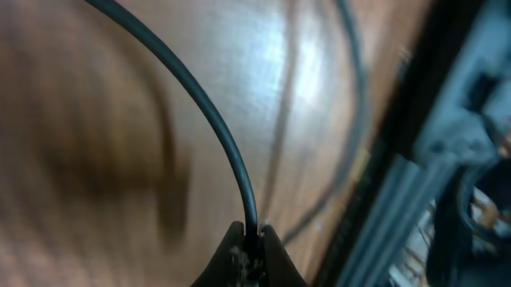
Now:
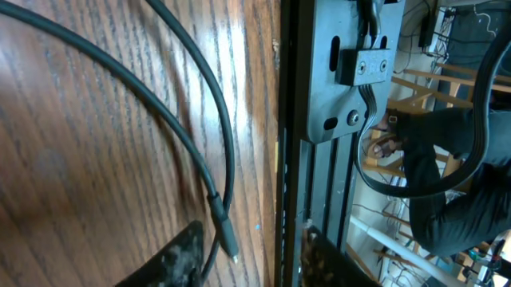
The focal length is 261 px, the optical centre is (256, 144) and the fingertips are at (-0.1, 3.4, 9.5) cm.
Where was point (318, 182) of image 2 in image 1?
[396, 203]
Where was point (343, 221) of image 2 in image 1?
[399, 246]
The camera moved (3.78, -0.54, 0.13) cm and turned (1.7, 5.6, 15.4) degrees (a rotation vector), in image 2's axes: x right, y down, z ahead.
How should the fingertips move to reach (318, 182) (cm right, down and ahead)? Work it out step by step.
In image 1: (396, 203)
Lens distortion: small
Without the rotation = (396, 203) rotated by (-1.7, -5.6, -15.4) degrees = (376, 174)
Parallax in x = 376 − 318 = 58 px
Pixels from centre = 376 − 256 = 120 px
Depth = (focal length × move right − pixels from centre × move ahead) ÷ parallax = (261 × 3.78 − 120 × 0.13) ÷ 58 = (986.58 − 15.6) ÷ 58 = 970.98 ÷ 58 = 16.7 cm
Right of the camera = (x − centre x) × depth ÷ focal length = (318 − 256) × 16.7 ÷ 261 = 4.0 cm
Down from the camera = (y − centre y) × depth ÷ focal length = (182 − 144) × 16.7 ÷ 261 = 2.4 cm
From the fingertips = (right, down, depth) − fingertips = (4.0, 2.4, 16.7) − (-0.1, 3.4, 9.5) = (4.1, -1.0, 7.2) cm
Is that point where the fingertips would close? no
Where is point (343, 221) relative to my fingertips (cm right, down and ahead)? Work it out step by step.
In image 1: (399, 246)
Lens distortion: small
Without the rotation = (399, 246) rotated by (-1.7, -5.6, -15.4) degrees = (390, 213)
Parallax in x = 390 − 343 = 47 px
Pixels from centre = 390 − 256 = 134 px
Depth = (focal length × move right − pixels from centre × move ahead) ÷ parallax = (261 × 3.78 − 134 × 0.13) ÷ 47 = (986.58 − 17.42) ÷ 47 = 969.16 ÷ 47 = 20.6 cm
Right of the camera = (x − centre x) × depth ÷ focal length = (343 − 256) × 20.6 ÷ 261 = 6.9 cm
Down from the camera = (y − centre y) × depth ÷ focal length = (221 − 144) × 20.6 ÷ 261 = 6.1 cm
From the fingertips = (right, down, depth) − fingertips = (6.9, 6.1, 20.6) − (-0.1, 3.4, 9.5) = (7.0, 2.7, 11.1) cm
Is that point where the fingertips would close? no
